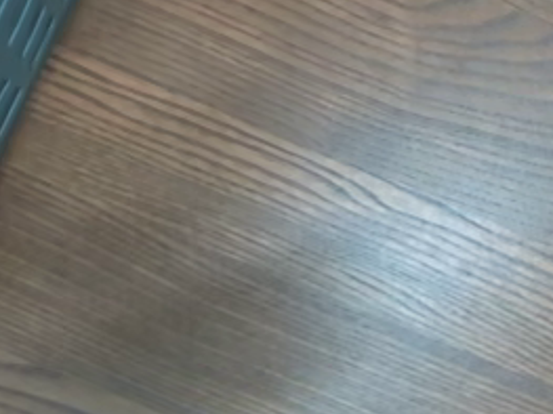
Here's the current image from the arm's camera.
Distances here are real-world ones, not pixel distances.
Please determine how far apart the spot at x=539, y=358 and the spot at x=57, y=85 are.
30.2 cm
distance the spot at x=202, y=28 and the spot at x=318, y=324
17.3 cm
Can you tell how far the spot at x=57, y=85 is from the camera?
37.7 cm
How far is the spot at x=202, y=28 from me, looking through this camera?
37.8 cm
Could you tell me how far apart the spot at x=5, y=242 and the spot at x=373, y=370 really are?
20.7 cm
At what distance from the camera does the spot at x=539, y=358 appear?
36.8 cm
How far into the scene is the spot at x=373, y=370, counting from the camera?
36.8 cm
